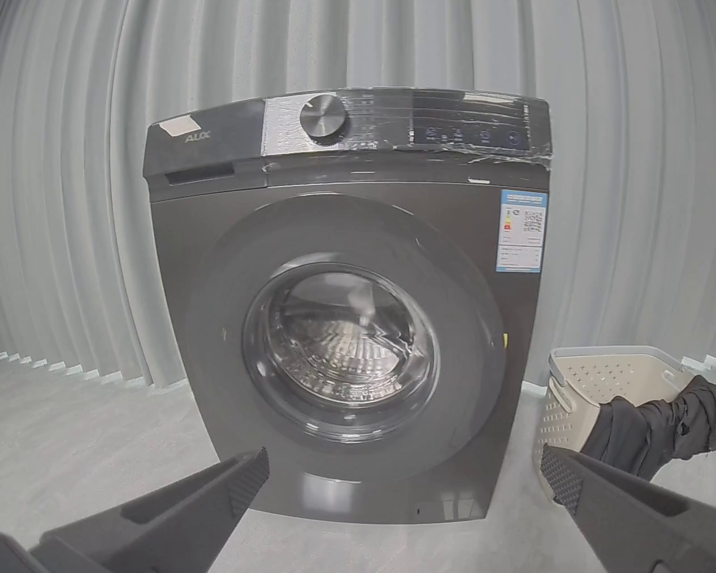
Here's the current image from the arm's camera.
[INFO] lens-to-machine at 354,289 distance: 0.419 meters
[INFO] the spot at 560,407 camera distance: 0.528 meters
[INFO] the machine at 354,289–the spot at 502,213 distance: 0.225 meters
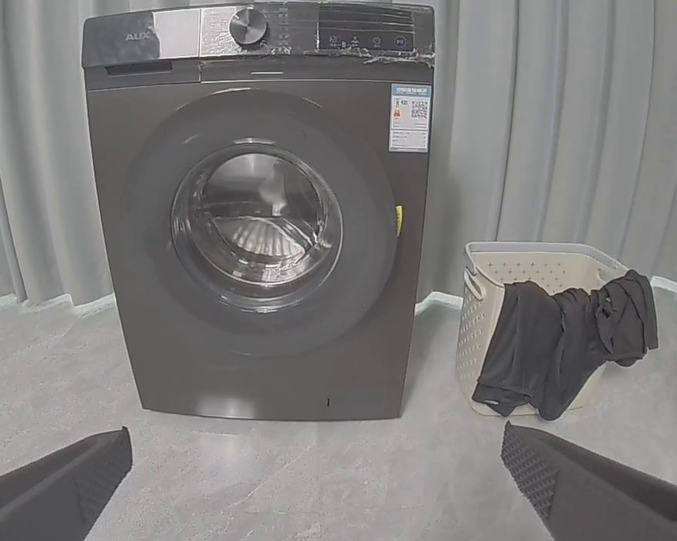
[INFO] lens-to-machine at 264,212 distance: 0.720 meters
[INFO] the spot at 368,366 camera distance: 0.804 meters
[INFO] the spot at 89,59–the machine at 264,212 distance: 0.408 meters
